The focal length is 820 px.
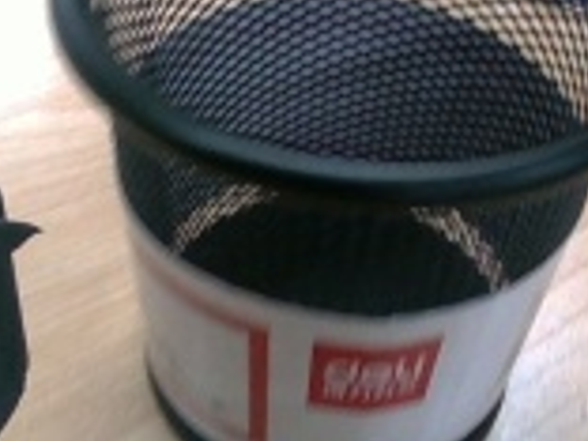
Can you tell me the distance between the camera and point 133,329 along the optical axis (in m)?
0.194

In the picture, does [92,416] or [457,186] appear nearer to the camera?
[457,186]

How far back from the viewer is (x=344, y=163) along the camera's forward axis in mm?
96

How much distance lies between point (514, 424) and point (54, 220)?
12.5cm

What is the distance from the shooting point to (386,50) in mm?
155

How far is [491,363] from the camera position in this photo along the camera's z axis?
0.140 meters

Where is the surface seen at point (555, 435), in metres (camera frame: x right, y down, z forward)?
(0.059, 0.048, 0.178)

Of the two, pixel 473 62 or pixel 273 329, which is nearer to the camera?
pixel 273 329

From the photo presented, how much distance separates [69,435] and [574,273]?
5.07 inches

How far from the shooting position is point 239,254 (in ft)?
0.368

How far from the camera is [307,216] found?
10.2 cm

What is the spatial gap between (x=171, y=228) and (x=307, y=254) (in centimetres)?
2.1

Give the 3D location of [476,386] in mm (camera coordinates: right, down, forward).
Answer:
(33, 30, 143)

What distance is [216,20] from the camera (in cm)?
14.9

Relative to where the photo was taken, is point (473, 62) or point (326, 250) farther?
point (473, 62)

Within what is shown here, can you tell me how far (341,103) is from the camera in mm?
157

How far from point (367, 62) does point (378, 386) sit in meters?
0.062

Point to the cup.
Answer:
(367,160)
